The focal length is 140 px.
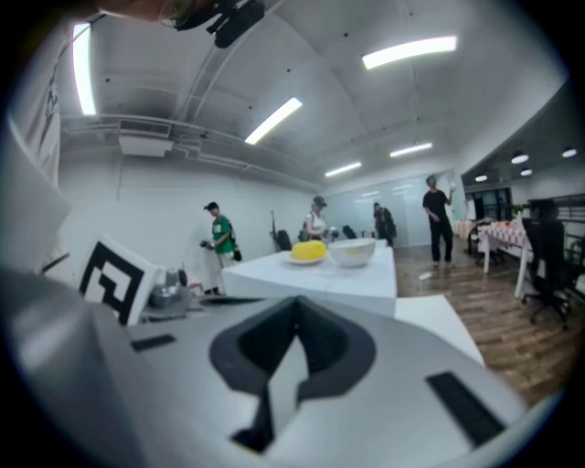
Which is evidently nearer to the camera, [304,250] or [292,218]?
[304,250]

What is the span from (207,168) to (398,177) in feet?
19.18

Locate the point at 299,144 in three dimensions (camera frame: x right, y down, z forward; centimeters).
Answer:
(13.7, -269.8, 396.0)

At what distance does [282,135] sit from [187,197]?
9.594 feet

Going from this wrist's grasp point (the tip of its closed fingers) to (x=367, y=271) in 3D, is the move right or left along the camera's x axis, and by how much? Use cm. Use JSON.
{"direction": "right", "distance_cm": 14.3}

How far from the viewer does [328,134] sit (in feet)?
11.70

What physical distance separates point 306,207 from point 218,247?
3949mm

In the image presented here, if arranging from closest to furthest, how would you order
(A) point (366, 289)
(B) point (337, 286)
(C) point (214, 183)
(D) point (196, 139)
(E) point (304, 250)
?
(A) point (366, 289), (B) point (337, 286), (E) point (304, 250), (D) point (196, 139), (C) point (214, 183)

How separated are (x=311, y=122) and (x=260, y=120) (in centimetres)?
130.4

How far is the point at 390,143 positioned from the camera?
3.69 m

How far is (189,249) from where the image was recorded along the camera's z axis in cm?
241.3

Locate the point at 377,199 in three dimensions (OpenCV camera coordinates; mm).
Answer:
(2976, -1103, 4524)

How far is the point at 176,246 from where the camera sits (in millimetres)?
2238

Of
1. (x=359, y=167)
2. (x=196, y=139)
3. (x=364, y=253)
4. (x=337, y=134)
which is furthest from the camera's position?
(x=359, y=167)

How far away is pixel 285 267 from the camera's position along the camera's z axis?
1.136 feet

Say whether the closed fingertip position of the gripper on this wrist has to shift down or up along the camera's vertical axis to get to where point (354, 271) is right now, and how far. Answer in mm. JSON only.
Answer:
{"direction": "down", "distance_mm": 26}

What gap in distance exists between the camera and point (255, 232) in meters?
3.65

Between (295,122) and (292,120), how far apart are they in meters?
0.12

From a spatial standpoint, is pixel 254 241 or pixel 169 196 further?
pixel 254 241

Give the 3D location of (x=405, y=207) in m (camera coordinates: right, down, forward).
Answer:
(3.707, -0.744, 3.887)

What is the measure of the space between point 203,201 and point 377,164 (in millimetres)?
5769

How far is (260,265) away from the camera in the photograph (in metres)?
0.41

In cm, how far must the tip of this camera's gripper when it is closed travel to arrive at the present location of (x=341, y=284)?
12.8

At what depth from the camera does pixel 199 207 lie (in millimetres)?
2658

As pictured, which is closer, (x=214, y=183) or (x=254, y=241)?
(x=214, y=183)

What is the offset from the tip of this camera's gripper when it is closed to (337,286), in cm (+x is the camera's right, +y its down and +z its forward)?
(7.3, 3.4, 9.2)

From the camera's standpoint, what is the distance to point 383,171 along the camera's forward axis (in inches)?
171.51
